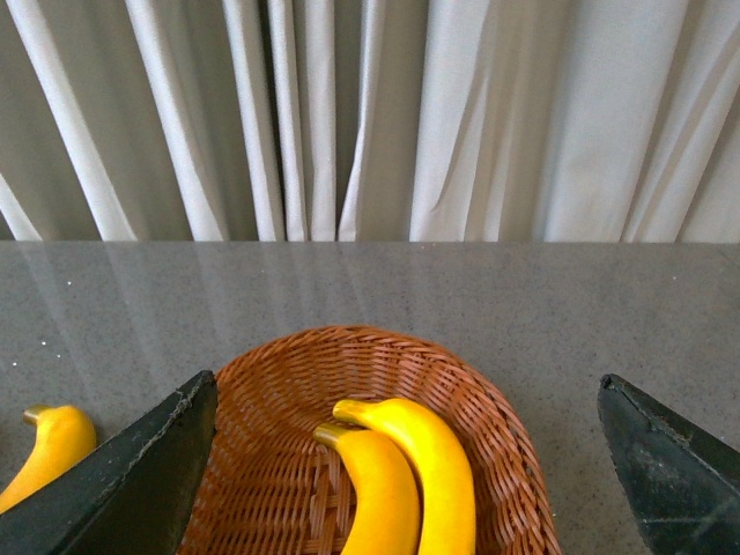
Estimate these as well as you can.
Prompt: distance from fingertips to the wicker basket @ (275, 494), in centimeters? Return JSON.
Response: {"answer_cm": 26.1}

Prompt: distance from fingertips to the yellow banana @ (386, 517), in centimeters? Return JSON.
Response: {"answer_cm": 19.4}

